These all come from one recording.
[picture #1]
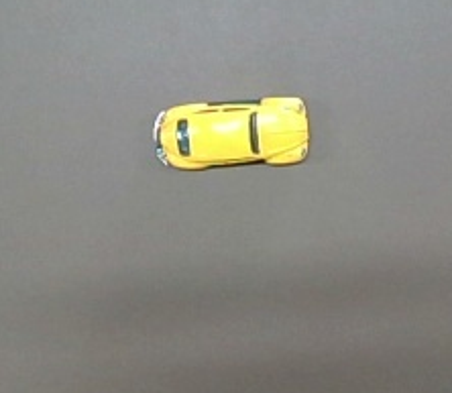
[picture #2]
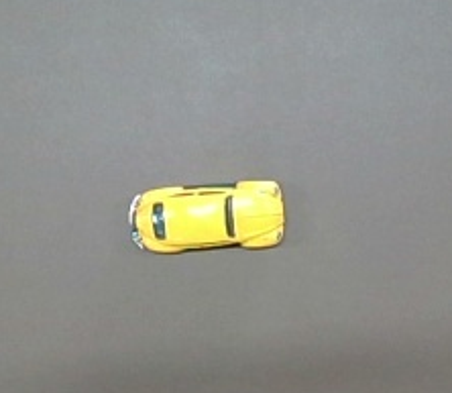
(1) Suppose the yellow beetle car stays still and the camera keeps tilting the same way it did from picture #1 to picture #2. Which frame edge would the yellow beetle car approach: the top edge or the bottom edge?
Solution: The bottom edge
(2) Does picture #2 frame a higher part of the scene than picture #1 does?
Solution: Yes
